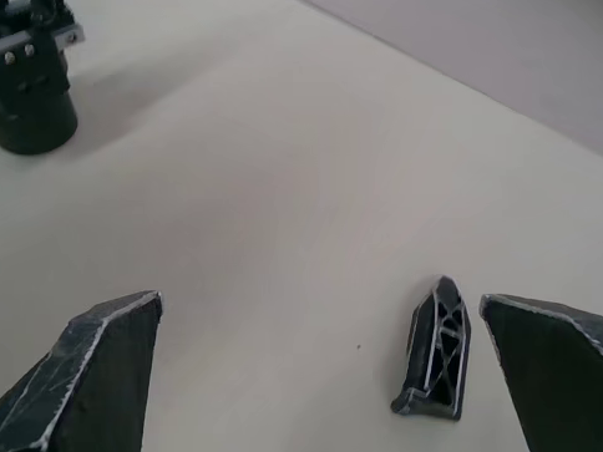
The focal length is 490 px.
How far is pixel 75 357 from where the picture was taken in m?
0.067

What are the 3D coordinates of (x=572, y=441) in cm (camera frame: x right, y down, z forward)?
(4.2, 3.3, 7.4)

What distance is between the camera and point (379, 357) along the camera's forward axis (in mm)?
221

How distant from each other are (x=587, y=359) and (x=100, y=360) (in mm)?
71

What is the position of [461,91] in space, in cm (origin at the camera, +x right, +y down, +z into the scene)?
(11.0, -9.2, 34.2)

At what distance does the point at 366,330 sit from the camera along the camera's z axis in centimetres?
22.8

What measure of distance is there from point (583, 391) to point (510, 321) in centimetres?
2.4

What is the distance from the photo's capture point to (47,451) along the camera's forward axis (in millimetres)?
55

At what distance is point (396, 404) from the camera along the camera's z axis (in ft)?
0.672

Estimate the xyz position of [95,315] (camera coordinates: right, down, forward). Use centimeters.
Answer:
(-3.4, 1.5, 7.9)

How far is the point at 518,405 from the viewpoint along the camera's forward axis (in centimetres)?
9.1

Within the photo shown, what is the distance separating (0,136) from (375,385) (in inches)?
8.97

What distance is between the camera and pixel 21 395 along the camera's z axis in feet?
0.202

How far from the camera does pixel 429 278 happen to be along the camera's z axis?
0.248m

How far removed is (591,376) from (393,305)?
0.168 metres

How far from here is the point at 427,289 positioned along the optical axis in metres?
0.244

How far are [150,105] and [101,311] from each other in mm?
244

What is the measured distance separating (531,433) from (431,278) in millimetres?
164
